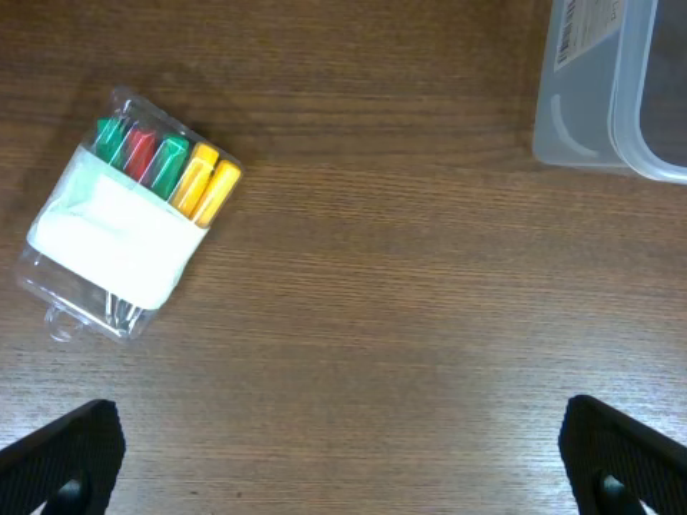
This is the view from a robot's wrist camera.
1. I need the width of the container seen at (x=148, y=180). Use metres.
Around 0.069 metres
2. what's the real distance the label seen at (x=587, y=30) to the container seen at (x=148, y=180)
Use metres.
Around 0.207 metres
